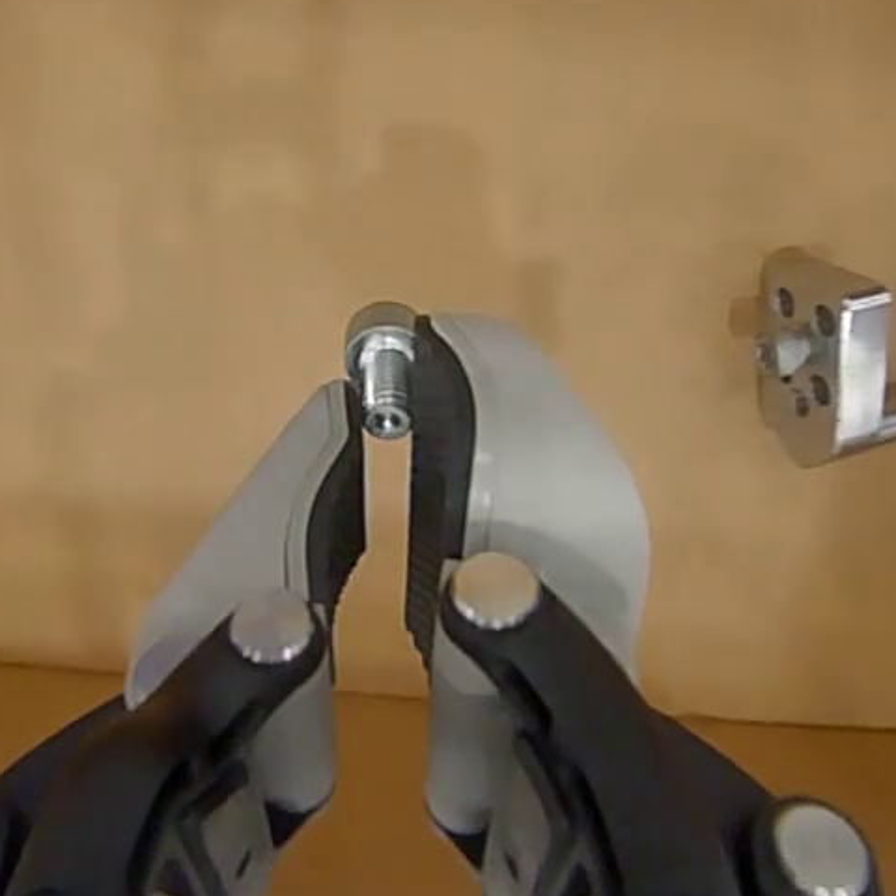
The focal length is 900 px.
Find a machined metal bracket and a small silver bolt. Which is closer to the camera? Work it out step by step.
Machined metal bracket: at (826, 355), depth ≈ 17.3 cm
Small silver bolt: at (385, 363), depth ≈ 12.7 cm
Depths: 12.7 < 17.3
Answer: small silver bolt
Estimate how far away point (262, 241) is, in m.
0.187
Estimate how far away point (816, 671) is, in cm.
23.0
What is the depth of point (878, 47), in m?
0.169
